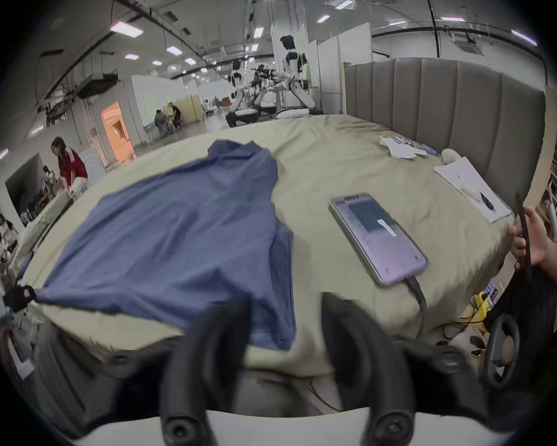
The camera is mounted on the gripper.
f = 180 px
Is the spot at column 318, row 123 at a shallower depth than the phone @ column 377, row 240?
No
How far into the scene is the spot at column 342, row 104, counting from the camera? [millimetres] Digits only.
2711
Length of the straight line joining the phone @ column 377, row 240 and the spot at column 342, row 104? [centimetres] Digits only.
358.7
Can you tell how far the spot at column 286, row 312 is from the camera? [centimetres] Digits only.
13.7
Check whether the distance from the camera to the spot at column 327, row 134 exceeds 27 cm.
Yes
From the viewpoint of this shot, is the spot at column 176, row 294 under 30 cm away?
Yes
